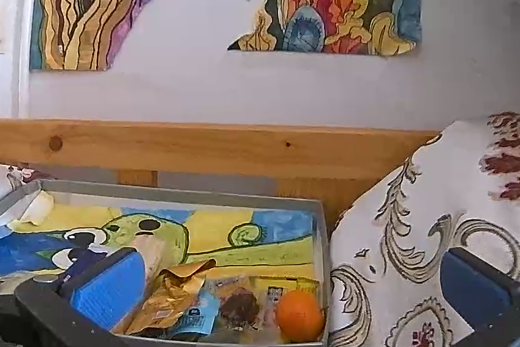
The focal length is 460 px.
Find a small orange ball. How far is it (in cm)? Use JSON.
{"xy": [299, 309], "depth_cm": 29.0}
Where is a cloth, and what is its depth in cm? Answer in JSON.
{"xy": [496, 187], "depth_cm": 31.5}
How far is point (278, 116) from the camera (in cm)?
57.6
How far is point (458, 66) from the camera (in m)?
0.564
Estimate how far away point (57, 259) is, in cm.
40.6
